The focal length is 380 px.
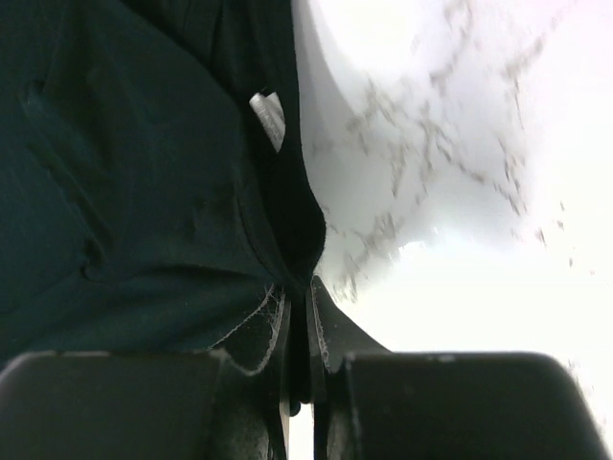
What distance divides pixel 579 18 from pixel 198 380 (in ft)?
0.536

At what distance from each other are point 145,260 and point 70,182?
2.99 inches

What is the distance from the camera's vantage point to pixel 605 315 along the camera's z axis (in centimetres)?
15.3

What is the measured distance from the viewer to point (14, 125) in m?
0.255

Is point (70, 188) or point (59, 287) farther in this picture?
point (59, 287)

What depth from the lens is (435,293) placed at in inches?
7.39

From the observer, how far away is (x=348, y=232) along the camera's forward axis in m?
0.201

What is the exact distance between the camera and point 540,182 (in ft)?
0.487

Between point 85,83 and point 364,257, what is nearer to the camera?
point 364,257

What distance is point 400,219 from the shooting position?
18.3 cm

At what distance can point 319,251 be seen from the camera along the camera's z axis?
0.652 feet

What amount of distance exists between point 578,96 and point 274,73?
128 millimetres

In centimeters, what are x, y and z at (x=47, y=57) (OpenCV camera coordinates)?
(-16.2, -10.9, 23.3)

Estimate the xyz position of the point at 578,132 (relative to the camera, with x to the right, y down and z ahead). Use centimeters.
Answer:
(10.1, -3.6, 13.7)

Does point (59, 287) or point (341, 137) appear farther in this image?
point (59, 287)

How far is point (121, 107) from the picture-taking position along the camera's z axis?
0.225m

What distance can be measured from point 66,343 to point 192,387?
0.300m

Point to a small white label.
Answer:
(271,117)
